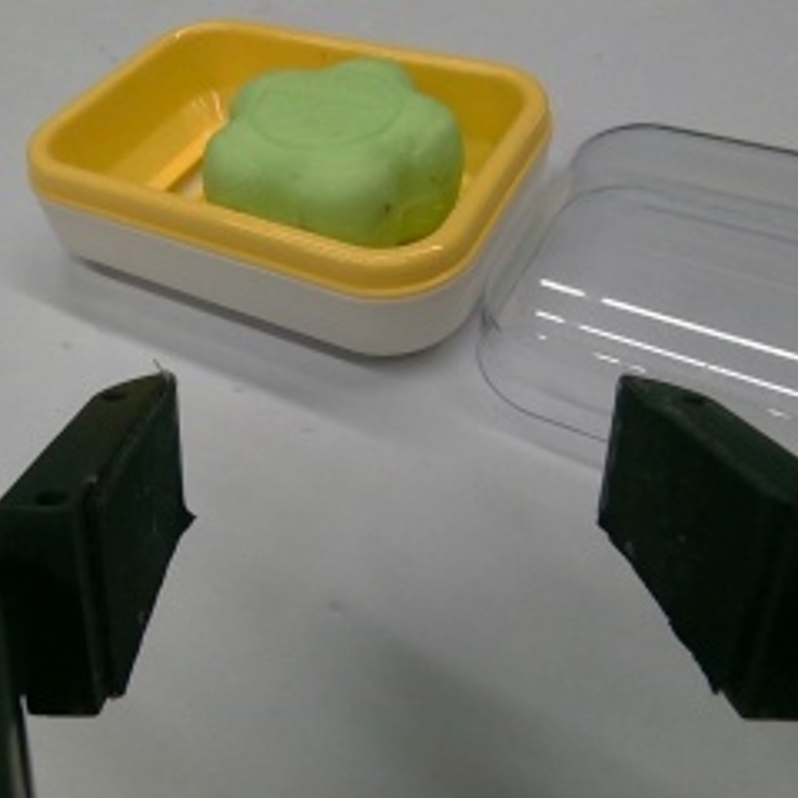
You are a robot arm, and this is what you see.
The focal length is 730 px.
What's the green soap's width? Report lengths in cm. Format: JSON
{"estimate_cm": 5.9}
